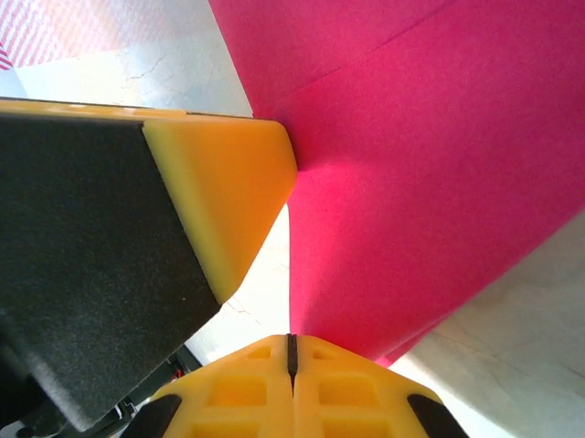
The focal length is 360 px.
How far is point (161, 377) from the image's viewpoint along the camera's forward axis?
14.19 inches

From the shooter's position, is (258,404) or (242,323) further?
(242,323)

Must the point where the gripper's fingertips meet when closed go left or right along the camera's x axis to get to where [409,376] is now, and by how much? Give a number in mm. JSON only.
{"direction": "right", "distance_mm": 30}

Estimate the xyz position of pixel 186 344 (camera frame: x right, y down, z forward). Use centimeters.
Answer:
(-10.0, 12.3, 35.4)

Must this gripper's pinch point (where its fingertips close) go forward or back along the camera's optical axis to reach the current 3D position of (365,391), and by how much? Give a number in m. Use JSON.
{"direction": "back", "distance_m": 0.023}

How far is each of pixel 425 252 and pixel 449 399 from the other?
0.04 metres

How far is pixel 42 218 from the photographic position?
0.166 feet

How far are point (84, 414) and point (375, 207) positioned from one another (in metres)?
0.07

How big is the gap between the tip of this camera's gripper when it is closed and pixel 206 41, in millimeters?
87

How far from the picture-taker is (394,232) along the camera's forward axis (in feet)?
0.24

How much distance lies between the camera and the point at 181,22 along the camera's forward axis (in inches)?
3.98

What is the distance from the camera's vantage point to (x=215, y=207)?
6.1cm

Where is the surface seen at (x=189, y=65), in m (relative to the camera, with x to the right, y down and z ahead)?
(-0.030, -0.047, 0.108)

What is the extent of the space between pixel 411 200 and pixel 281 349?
0.04 meters

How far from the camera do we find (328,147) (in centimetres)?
7.7

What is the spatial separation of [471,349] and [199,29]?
0.334ft

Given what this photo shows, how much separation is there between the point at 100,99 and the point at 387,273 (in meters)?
0.20

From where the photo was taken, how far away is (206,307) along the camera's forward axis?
0.07 metres

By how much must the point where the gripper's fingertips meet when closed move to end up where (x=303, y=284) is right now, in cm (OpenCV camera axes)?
(0.3, -1.6, 1.3)

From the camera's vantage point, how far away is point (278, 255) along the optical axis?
11.9cm

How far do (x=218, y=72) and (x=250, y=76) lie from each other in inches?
0.64

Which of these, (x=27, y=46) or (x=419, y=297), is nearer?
(x=419, y=297)

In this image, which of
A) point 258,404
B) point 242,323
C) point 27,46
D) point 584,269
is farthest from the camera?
point 27,46

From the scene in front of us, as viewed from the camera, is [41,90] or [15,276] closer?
[15,276]

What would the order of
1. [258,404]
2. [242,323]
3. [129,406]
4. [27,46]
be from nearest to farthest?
[258,404] < [242,323] < [27,46] < [129,406]

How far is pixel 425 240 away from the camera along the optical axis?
67 mm

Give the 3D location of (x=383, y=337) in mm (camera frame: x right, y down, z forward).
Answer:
(23, 28, 87)
